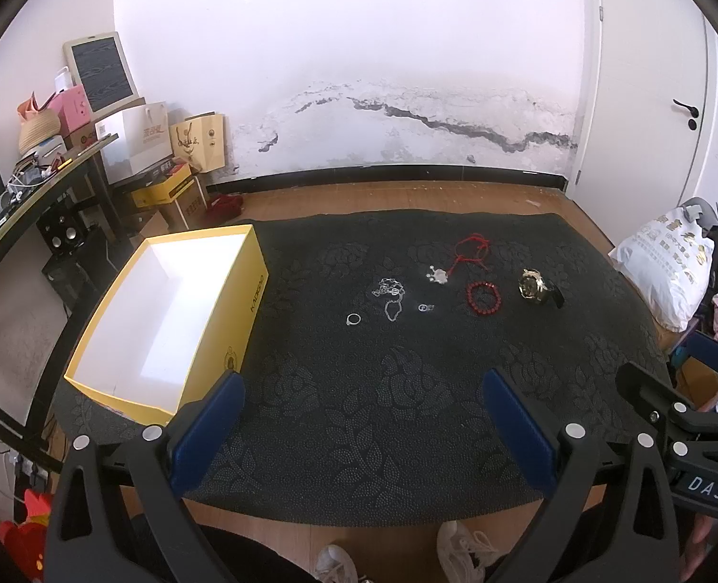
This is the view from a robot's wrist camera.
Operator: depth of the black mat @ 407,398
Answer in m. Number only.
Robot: 0.33
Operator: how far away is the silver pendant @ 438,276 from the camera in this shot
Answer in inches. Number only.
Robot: 18
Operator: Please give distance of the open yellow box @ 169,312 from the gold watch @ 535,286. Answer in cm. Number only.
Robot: 61
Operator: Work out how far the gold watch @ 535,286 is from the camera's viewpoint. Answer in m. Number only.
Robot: 0.39
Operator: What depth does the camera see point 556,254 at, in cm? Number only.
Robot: 49
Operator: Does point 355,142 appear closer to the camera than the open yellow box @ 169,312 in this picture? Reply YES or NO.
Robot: NO.
